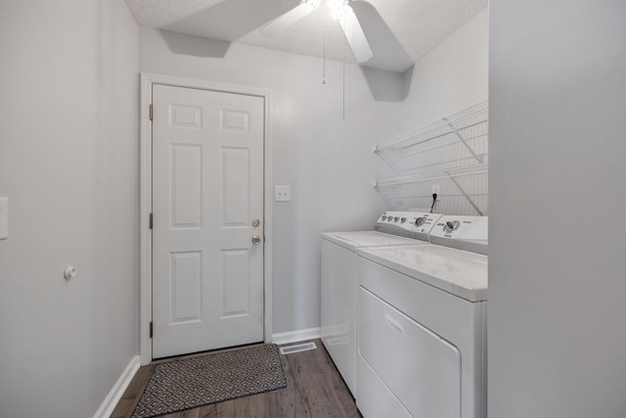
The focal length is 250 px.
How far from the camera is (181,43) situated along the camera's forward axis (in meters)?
1.86

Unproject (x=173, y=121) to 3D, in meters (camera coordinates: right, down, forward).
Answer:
(-1.05, -0.65, 1.85)

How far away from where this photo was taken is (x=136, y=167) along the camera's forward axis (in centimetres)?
177

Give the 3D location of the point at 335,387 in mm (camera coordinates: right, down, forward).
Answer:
(145, 1123, 1558)

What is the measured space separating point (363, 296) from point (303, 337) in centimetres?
106

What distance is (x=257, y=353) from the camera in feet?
6.18

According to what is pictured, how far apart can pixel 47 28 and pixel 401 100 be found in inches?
94.3

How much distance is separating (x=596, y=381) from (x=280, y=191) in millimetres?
1881

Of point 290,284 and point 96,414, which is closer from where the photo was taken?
point 96,414

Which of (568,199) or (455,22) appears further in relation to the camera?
(455,22)

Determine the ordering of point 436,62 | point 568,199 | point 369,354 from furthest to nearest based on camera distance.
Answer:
point 436,62 > point 369,354 > point 568,199

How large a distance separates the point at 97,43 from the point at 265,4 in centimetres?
98

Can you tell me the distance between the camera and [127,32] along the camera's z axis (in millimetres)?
1615

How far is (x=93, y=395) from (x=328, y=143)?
2172mm

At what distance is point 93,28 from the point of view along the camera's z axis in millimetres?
1224

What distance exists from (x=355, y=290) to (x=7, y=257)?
1.41m

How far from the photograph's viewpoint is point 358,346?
1.37 meters

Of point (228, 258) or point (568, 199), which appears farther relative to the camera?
point (228, 258)

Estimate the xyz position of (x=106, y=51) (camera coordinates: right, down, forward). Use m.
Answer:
(-1.13, -0.86, 1.34)

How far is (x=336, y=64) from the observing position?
2209 mm

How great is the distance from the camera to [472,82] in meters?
1.68

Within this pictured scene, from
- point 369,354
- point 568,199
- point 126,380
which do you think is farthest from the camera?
point 126,380

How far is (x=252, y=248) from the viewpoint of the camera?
2.02 metres
